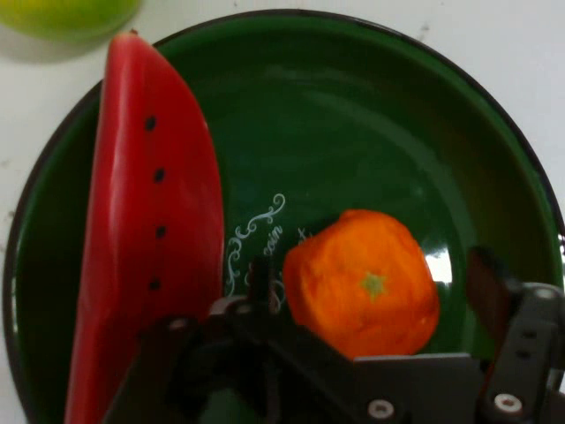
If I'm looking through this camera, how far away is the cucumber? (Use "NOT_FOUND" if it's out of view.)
NOT_FOUND
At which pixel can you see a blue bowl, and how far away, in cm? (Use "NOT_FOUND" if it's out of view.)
NOT_FOUND
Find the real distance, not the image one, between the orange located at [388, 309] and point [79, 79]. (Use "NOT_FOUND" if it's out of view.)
16.8 cm
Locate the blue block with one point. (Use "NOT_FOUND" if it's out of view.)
NOT_FOUND
